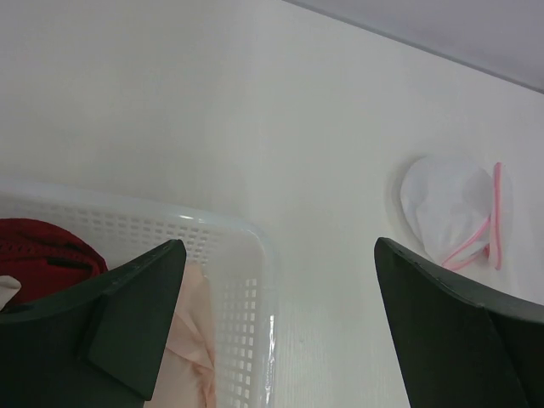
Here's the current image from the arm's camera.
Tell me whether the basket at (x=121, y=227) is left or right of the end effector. Left
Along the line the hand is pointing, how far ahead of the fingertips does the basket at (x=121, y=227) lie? 90 mm
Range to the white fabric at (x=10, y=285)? 240 mm
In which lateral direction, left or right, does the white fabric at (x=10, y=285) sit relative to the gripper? Left
